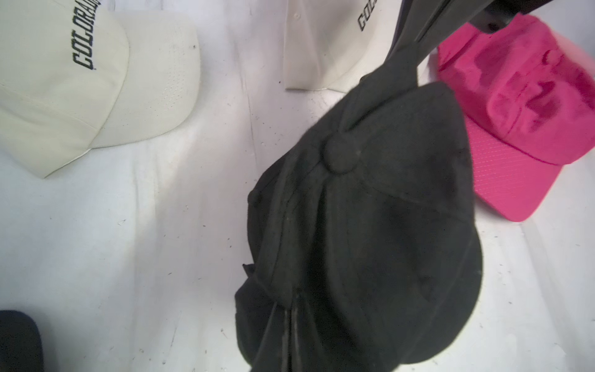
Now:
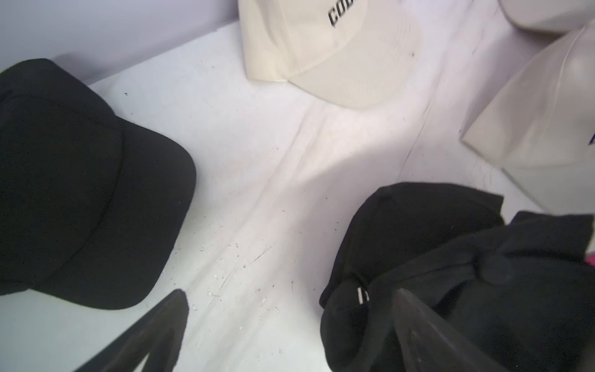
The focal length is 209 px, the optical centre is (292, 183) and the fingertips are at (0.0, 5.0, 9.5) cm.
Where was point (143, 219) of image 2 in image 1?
out of view
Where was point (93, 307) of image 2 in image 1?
out of view
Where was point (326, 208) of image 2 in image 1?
[209, 234]
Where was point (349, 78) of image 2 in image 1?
[151, 105]
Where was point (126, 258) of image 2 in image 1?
out of view
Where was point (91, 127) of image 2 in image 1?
out of view
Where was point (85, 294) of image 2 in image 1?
out of view
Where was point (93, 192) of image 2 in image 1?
out of view
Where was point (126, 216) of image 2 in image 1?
out of view
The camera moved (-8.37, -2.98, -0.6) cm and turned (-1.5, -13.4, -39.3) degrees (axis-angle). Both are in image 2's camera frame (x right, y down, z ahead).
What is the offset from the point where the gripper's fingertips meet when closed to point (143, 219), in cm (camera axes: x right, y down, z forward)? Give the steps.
Same point in image 1: out of view, so can't triangulate
Estimated depth ≈ 20.6 cm
Right of the camera ≈ -14.8 cm
Down from the camera ≈ 3.4 cm
From the fingertips = (right, down, depth) − fingertips = (-14.8, 3.4, 20.6) − (0.0, 5.0, 9.5) = (-14.8, -1.6, 11.1) cm
Between the fingers? no
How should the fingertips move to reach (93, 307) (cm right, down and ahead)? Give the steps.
Same point in image 1: out of view, so can't triangulate
Estimated depth ≈ 20.3 cm
Right of the camera ≈ -19.5 cm
Down from the camera ≈ 11.3 cm
From the fingertips = (right, down, depth) − fingertips = (-19.5, 11.3, 20.3) − (0.0, 5.0, 9.5) = (-19.5, 6.3, 10.8) cm
Between the fingers? no
